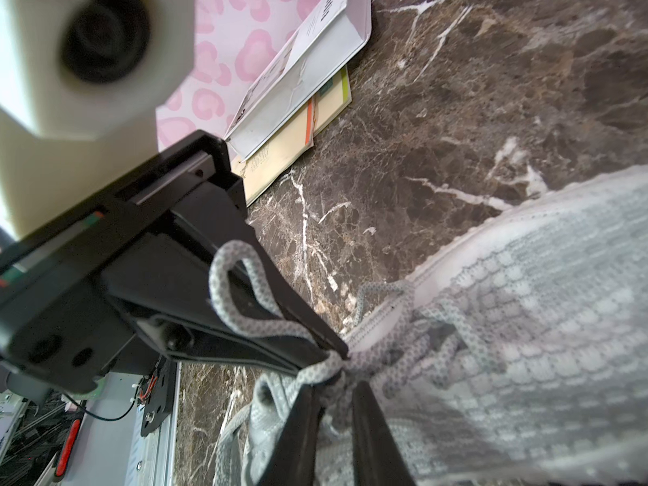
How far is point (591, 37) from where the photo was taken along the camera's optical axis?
152 millimetres

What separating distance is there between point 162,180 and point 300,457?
9.5 centimetres

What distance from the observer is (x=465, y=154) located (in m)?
0.183

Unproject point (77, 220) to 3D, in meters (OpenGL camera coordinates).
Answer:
(-0.076, 0.006, -0.086)

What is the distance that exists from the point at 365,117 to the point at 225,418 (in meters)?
0.315

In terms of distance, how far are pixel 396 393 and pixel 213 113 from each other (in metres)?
0.601

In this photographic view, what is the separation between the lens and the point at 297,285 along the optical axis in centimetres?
26.2

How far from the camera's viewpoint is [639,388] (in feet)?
0.246

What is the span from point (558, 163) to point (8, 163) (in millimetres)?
213

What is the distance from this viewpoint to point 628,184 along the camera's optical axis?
0.301ft

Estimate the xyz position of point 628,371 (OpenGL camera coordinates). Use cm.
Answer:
(8.9, -3.5, -7.7)

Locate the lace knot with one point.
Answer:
(337,367)

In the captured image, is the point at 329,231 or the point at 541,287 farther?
the point at 329,231

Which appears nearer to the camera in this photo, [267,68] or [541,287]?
[541,287]

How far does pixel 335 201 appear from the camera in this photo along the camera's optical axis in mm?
268

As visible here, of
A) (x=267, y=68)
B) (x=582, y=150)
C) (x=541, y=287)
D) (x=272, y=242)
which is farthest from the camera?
(x=267, y=68)

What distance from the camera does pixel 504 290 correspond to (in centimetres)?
10.2

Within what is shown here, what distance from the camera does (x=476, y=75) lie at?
7.91 inches
